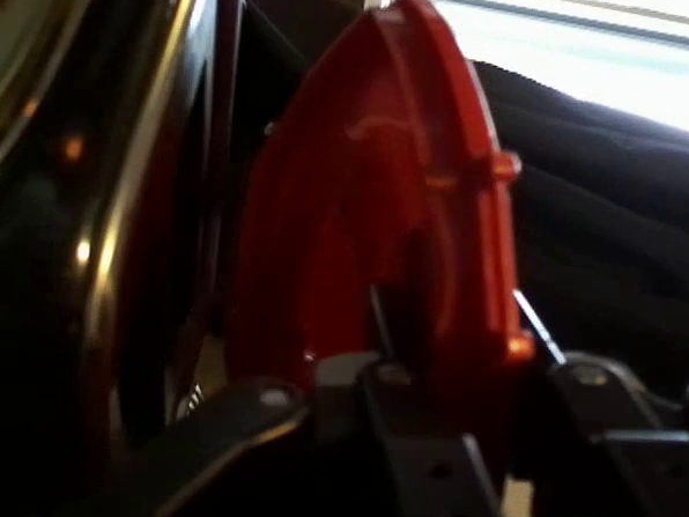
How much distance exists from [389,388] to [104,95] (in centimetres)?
6.0

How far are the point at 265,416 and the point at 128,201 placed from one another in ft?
0.119

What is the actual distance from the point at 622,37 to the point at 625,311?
61.6 cm

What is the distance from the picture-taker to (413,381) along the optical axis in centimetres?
12.8

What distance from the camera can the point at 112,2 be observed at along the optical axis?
13.1cm

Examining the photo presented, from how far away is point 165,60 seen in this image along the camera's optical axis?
132 millimetres

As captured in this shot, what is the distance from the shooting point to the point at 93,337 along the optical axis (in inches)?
4.55

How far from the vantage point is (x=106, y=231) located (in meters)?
0.116

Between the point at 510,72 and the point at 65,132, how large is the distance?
0.799 m

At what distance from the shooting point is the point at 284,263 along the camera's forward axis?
0.745ft

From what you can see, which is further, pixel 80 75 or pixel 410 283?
pixel 410 283

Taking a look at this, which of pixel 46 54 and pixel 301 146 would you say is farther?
pixel 301 146

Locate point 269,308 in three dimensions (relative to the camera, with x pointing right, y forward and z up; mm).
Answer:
(-21, 234, -14)

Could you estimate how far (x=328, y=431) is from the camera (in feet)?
0.402

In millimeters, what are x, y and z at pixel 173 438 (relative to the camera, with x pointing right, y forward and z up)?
(-22, 109, -24)

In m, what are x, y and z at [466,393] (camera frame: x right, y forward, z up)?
(0.019, 0.138, -0.022)

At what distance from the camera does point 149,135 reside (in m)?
0.126

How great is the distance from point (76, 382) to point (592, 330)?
661 millimetres

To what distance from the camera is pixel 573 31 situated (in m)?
1.212

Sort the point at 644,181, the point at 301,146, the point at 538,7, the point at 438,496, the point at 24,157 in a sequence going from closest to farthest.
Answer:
1. the point at 438,496
2. the point at 24,157
3. the point at 301,146
4. the point at 644,181
5. the point at 538,7

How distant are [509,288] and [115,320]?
61 millimetres

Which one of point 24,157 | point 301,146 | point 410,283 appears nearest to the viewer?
point 24,157

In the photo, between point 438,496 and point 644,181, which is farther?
point 644,181
